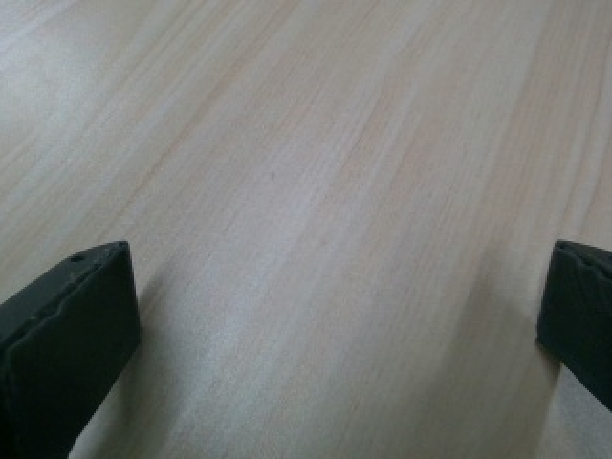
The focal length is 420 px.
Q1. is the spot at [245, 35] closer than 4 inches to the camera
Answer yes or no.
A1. no

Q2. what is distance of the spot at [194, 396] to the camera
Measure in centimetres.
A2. I'd say 9.2 centimetres.

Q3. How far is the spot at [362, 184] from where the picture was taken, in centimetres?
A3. About 11.8 centimetres.

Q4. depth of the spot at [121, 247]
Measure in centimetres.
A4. 8.0 centimetres.

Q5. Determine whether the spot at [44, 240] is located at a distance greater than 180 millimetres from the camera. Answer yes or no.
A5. no

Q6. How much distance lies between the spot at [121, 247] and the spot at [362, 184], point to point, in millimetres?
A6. Just about 66 millimetres.

